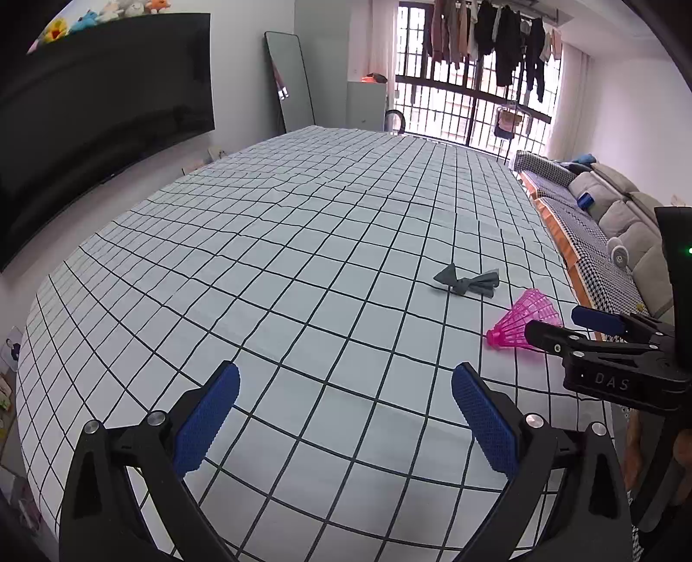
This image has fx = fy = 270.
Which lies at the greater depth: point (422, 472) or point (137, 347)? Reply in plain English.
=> Point (137, 347) sits farther back.
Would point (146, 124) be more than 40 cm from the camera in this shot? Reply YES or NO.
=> YES.
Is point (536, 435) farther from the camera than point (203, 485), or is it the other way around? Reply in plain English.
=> It's point (203, 485).
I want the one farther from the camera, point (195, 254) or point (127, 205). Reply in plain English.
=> Point (127, 205) is further away.
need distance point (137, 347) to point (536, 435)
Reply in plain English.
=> It comes to 29.5 cm.
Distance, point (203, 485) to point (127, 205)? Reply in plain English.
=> Looks like 143.0 cm.
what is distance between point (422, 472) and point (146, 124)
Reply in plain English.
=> Close to 154.3 cm.
